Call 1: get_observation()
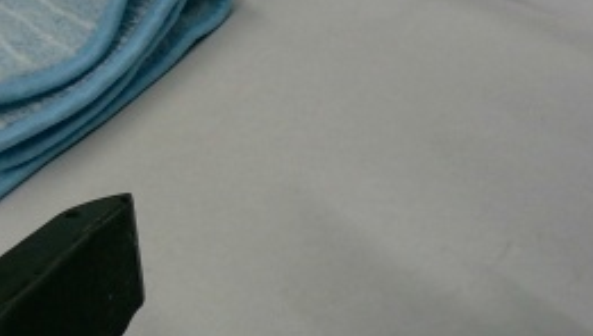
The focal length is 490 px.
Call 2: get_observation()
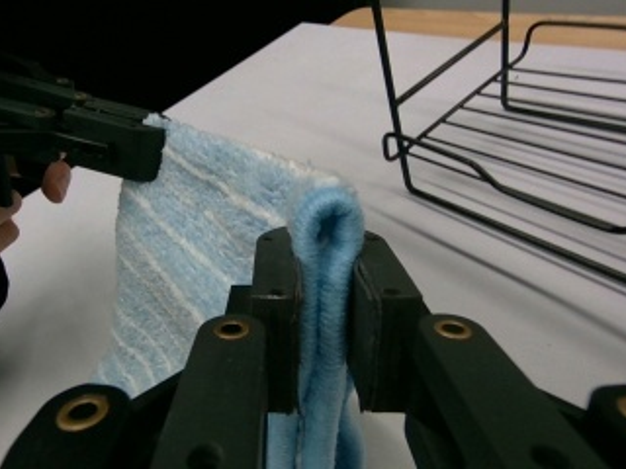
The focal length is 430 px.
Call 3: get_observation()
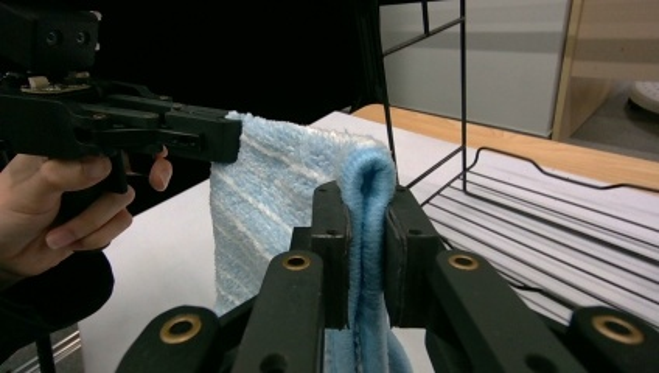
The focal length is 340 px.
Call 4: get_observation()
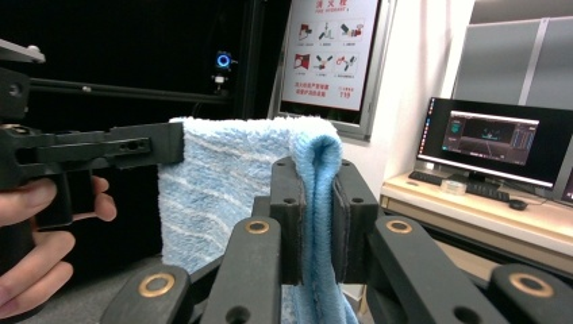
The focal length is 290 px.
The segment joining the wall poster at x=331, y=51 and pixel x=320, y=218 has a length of 150.7 centimetres.
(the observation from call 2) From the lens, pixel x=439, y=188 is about 28.2 centimetres away.
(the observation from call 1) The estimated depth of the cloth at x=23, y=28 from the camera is 21.5 centimetres.
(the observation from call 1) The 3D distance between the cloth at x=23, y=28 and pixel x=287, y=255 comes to 15.5 centimetres.
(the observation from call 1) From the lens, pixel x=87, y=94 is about 18.3 centimetres away.
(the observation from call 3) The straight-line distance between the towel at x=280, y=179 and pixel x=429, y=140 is 40.1 centimetres.
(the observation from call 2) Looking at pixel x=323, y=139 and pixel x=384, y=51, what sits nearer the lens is pixel x=384, y=51.
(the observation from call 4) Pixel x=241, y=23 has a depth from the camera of 151.2 centimetres.
